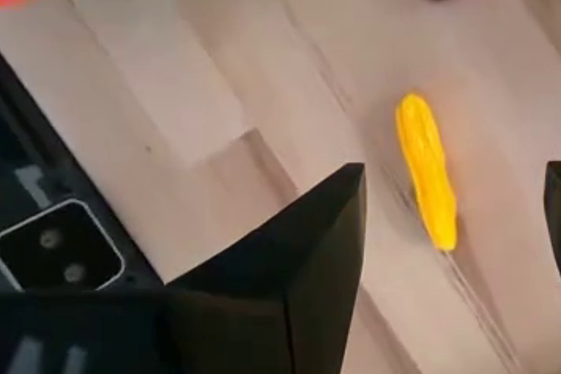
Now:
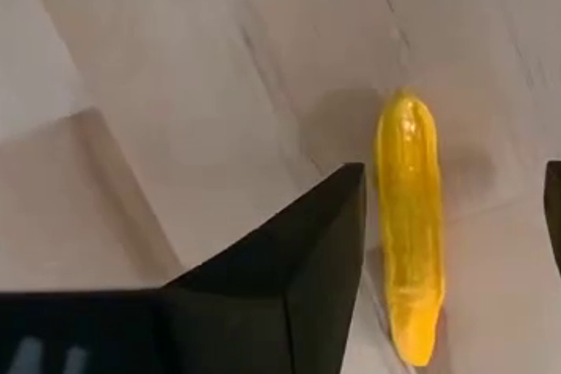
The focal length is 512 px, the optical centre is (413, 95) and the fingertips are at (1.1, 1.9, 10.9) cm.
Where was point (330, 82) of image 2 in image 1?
[371, 96]
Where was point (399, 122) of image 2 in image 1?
[406, 115]
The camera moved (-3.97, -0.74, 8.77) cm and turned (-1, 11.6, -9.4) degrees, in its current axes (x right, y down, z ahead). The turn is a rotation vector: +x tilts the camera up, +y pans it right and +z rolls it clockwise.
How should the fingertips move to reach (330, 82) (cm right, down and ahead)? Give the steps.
Same point in image 1: (371, 96)
Lens distortion: small
Corrected for the turn = (371, 96) rotated by (1, -11.6, 9.4) degrees = (265, 71)
Shift in x = 265 − 330 = -65 px
Pixels from centre = 265 − 413 = -148 px
Depth = (focal length × move right − pixels from centre × move ahead) ÷ shift = (512 × (-3.97) − (-148) × 8.77) ÷ (-65) = (-2032.64 − (-1297.96)) ÷ (-65) = -734.68 ÷ (-65) = 11.3 cm
Right of the camera = (x − centre x) × depth ÷ focal length = (330 − 413) × 11.3 ÷ 512 = -1.8 cm
Down from the camera = (y − centre y) × depth ÷ focal length = (82 − 95) × 11.3 ÷ 512 = -0.3 cm
Offset = (right, down, depth) − fingertips = (-1.8, -0.3, 11.3) − (1.1, 1.9, 10.9) = (-2.9, -2.2, 0.4) cm
Would closing now pinch that exact spot? no
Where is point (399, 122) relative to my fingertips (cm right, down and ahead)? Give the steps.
Same point in image 1: (406, 115)
Lens distortion: small
Corrected for the turn = (406, 115) rotated by (1, -11.6, 9.4) degrees = (299, 96)
Shift in x = 299 − 399 = -100 px
Pixels from centre = 299 − 413 = -114 px
Depth = (focal length × move right − pixels from centre × move ahead) ÷ shift = (512 × (-3.97) − (-114) × 8.77) ÷ (-100) = (-2032.64 − (-999.78)) ÷ (-100) = -1032.86 ÷ (-100) = 10.3 cm
Right of the camera = (x − centre x) × depth ÷ focal length = (399 − 413) × 10.3 ÷ 512 = -0.3 cm
Down from the camera = (y − centre y) × depth ÷ focal length = (122 − 95) × 10.3 ÷ 512 = 0.5 cm
Offset = (right, down, depth) − fingertips = (-0.3, 0.5, 10.3) − (1.1, 1.9, 10.9) = (-1.4, -1.4, -0.6) cm
Would closing now pinch that exact spot? maybe
